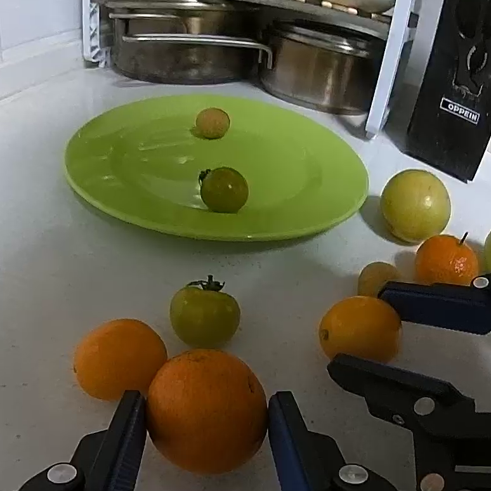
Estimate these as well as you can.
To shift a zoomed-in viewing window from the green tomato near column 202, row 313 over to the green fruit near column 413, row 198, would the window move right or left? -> right
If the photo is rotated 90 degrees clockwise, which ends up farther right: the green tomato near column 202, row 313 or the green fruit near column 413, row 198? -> the green fruit
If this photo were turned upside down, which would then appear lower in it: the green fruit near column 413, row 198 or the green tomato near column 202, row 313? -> the green fruit
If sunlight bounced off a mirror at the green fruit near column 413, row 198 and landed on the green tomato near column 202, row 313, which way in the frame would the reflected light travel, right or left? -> left
